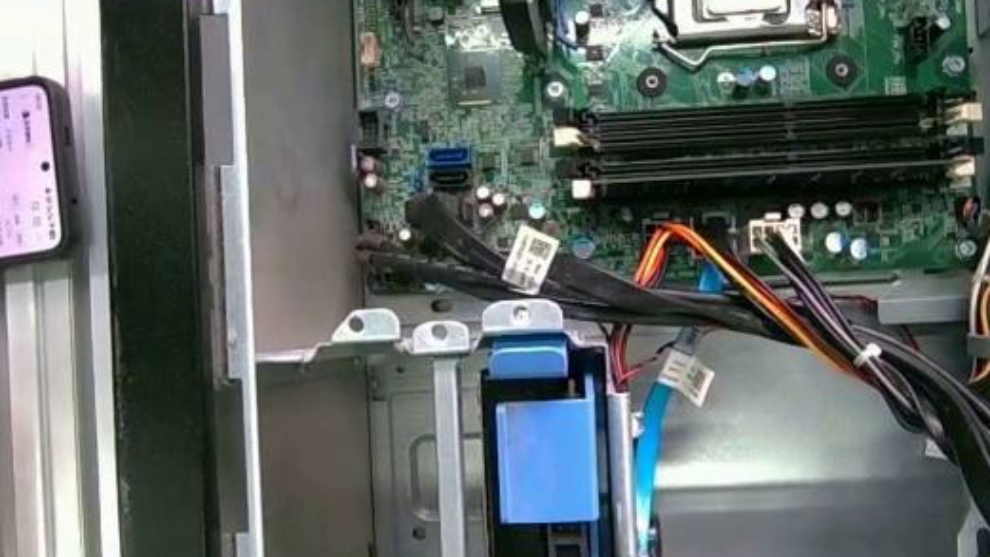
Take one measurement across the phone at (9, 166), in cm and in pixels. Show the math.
Real span ≈ 8.0 cm
Endpoints: (9, 80), (9, 263)
Span in the image = 263 - 80 = 183 px
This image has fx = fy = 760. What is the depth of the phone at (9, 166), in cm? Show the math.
Distance = focal length · real span / span in the image = 760 · 8.0 / 183 = 33.2 cm
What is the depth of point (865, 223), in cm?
29.2
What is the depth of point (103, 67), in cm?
15.2
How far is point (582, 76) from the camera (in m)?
0.30
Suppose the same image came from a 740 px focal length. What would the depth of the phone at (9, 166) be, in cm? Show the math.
Distance = focal length · real span / span in the image = 740 · 8.0 / 183 = 32.3 cm
